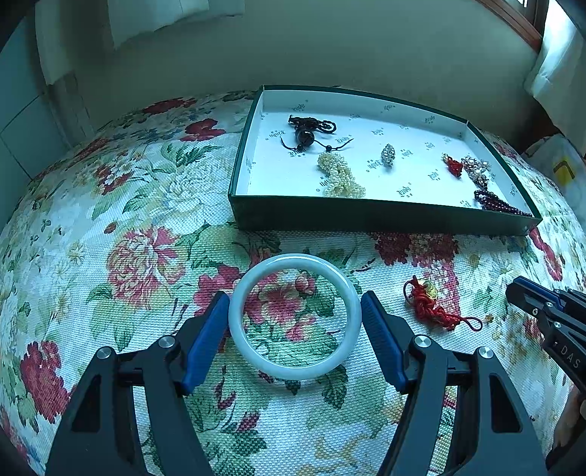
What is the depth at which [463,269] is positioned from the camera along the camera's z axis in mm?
154

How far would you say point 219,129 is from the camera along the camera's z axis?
0.277 metres

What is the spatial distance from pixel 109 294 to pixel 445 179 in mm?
336

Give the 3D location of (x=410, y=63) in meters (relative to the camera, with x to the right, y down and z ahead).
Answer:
(0.250, -0.373, 0.347)

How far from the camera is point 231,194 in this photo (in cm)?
13.6

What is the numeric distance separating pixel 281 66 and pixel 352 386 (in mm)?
483

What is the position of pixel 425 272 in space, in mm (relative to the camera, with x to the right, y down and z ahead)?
(98, 26, 152)

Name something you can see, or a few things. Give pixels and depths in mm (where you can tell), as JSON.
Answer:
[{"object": "black cord pendant", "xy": [306, 134]}, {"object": "white jade bangle", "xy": [236, 314]}, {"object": "pearl strand", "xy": [340, 178]}, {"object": "silver brooch", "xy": [388, 155], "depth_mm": 217}, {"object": "green jewelry box", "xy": [372, 219], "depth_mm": 155}]

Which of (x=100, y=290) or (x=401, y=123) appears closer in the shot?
(x=100, y=290)

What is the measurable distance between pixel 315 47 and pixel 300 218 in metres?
0.392

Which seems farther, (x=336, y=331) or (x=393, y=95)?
(x=393, y=95)

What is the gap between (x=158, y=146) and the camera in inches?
9.10

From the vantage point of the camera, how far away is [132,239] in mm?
155

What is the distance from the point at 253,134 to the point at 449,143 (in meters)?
0.284

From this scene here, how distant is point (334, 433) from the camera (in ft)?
0.302

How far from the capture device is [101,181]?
19.7 cm

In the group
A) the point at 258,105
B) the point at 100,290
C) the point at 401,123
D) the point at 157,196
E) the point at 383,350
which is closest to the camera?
the point at 383,350

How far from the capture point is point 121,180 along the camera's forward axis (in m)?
0.198
